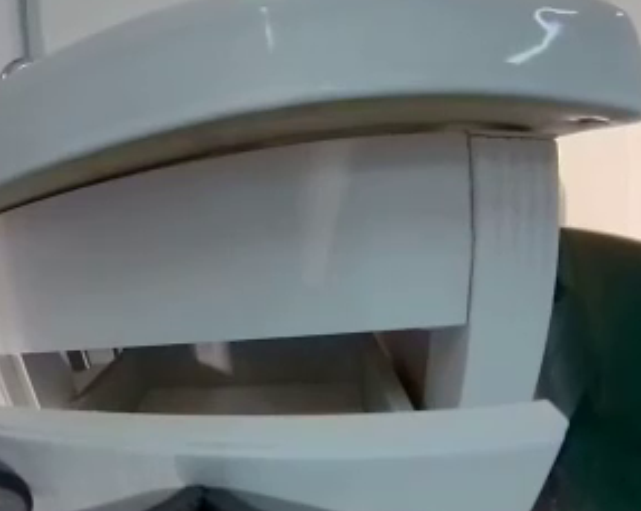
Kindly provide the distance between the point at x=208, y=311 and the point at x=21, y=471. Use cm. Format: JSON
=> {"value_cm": 11}
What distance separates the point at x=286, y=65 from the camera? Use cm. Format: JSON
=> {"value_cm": 10}
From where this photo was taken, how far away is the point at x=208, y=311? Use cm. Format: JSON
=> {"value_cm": 15}
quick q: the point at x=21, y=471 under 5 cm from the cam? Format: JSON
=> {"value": false}
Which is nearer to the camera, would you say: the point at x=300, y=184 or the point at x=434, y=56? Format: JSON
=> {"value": "point at x=434, y=56"}
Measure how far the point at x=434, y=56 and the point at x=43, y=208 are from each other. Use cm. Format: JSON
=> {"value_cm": 17}
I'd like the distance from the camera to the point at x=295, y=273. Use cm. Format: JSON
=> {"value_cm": 15}
